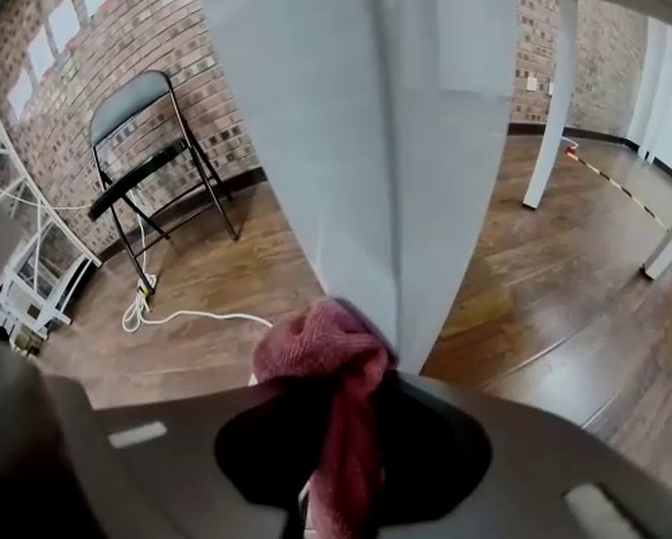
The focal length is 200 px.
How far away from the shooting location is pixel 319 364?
0.318 feet

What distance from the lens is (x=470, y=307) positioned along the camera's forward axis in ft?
1.135

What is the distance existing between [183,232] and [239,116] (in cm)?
62.6

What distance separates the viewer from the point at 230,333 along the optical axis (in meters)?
0.448

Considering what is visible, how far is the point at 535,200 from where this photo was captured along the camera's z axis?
0.467m

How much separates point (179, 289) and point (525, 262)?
1023 mm

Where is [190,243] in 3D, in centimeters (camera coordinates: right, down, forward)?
(-64.5, -11.6, 81.4)

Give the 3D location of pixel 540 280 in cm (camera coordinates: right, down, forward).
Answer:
(46.1, 2.5, 32.9)

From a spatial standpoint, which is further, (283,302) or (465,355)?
(283,302)

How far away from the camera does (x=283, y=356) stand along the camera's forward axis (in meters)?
0.100

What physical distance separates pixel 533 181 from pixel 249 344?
0.928m

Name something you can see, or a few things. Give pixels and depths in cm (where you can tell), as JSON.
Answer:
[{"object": "folding chair", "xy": [146, 134]}, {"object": "cloth", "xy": [327, 363], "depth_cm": 9.7}, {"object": "white table leg", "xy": [368, 134]}]

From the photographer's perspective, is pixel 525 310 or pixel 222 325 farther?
pixel 222 325

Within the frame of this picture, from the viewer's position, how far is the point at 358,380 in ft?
0.310

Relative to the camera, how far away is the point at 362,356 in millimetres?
98

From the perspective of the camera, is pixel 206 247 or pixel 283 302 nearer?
pixel 283 302

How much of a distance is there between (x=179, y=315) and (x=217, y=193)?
803 millimetres

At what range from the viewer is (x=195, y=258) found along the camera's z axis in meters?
0.717
